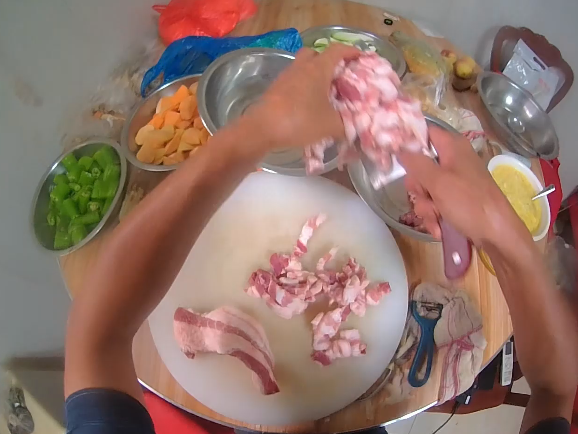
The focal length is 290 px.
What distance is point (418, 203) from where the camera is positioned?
251 millimetres

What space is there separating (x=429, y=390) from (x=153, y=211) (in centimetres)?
48.3

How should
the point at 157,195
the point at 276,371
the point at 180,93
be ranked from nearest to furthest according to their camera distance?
the point at 157,195 < the point at 276,371 < the point at 180,93

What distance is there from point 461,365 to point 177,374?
473 mm

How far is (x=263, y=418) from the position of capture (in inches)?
14.44

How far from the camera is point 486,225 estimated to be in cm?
18.8

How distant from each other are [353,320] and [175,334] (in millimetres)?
272

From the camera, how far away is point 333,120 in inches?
10.06

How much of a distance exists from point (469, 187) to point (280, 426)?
41.9 cm

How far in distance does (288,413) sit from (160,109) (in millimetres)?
660

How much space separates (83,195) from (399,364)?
2.163 ft

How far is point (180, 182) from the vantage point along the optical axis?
0.689ft

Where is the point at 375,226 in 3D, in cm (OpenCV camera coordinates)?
(14.5, 1.4, 46.9)

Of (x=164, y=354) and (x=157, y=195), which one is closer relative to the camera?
(x=157, y=195)

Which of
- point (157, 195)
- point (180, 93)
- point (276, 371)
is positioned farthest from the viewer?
point (180, 93)

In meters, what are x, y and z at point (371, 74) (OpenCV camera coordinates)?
(0.083, -0.140, 0.249)

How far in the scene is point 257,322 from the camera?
382 mm

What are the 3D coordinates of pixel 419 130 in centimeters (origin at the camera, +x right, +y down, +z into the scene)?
(12.0, -8.0, 23.5)

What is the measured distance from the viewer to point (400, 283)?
1.382 ft

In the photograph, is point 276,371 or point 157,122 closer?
point 276,371

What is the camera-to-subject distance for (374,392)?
373 millimetres

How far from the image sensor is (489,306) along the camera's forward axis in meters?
0.43
